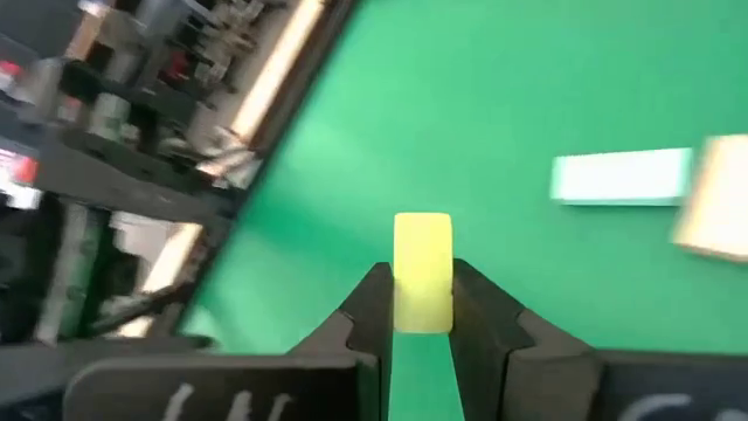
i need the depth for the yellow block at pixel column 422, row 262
97 millimeters.

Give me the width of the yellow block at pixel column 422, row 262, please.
15 millimeters.

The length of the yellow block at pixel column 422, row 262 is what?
31 millimeters.

